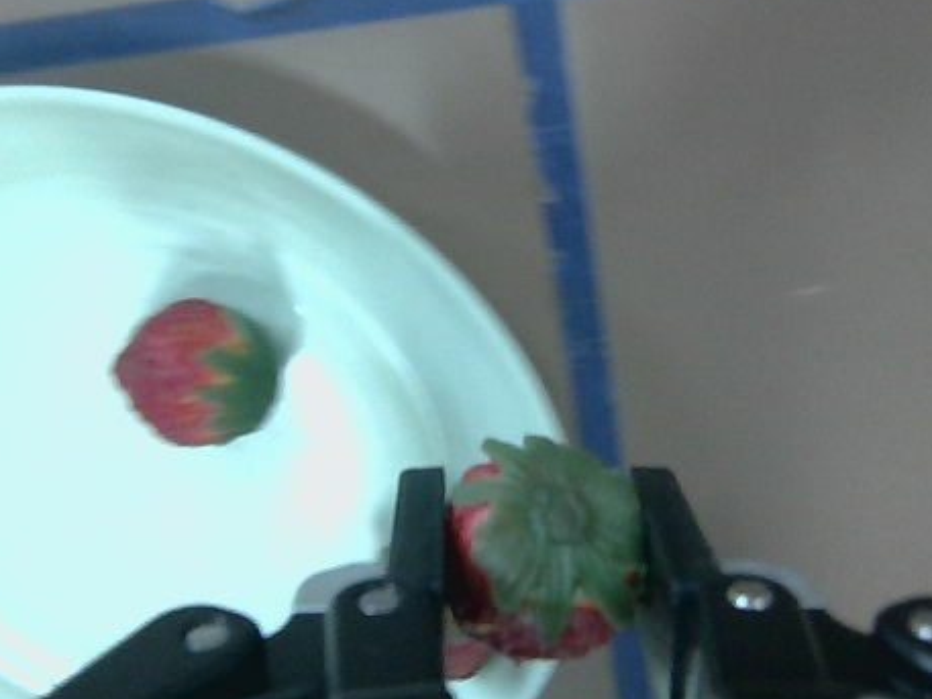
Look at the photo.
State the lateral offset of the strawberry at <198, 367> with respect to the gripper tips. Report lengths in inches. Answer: My estimate is 2.7 inches left.
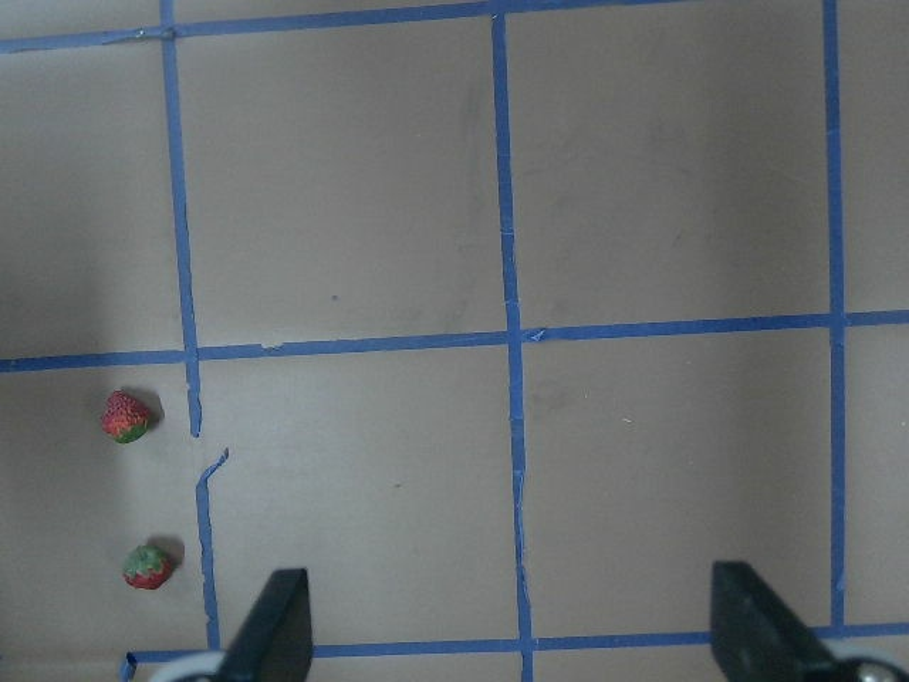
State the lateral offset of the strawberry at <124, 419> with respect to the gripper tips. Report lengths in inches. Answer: My estimate is 10.4 inches left.
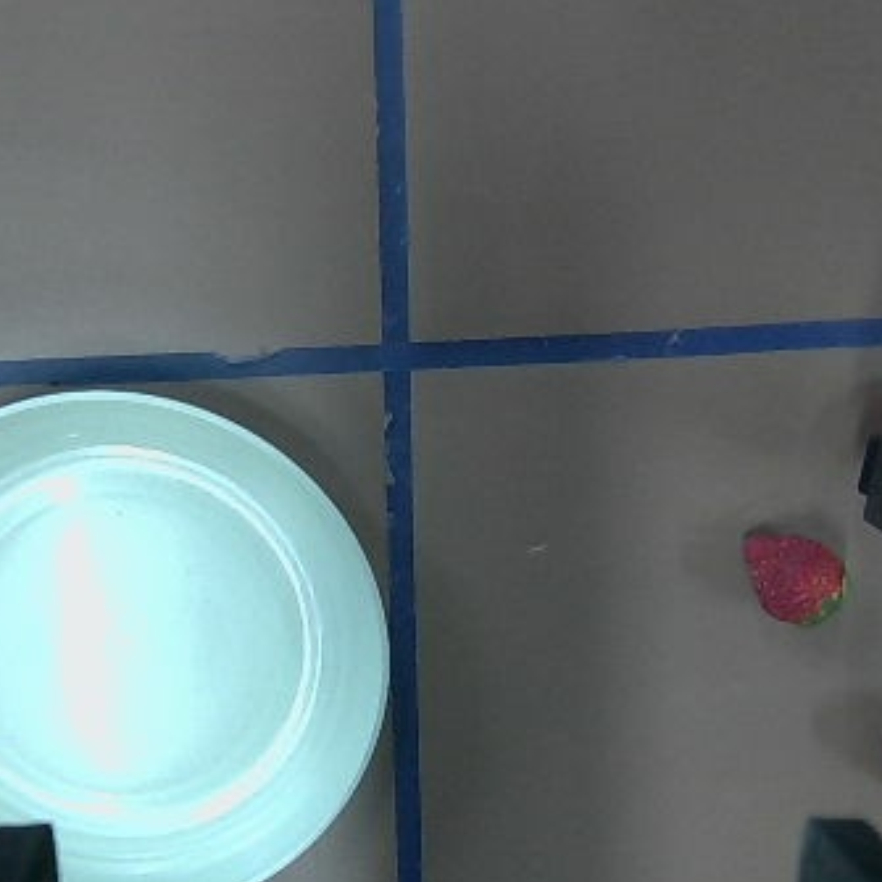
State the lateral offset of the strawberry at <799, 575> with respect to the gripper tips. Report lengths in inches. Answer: My estimate is 5.7 inches right.
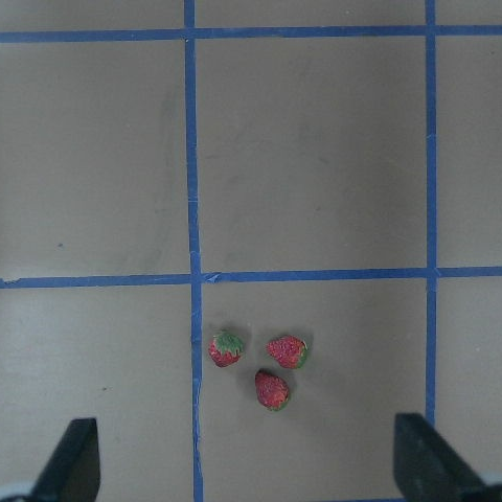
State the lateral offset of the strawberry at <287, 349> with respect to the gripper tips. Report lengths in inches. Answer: My estimate is 2.4 inches right.
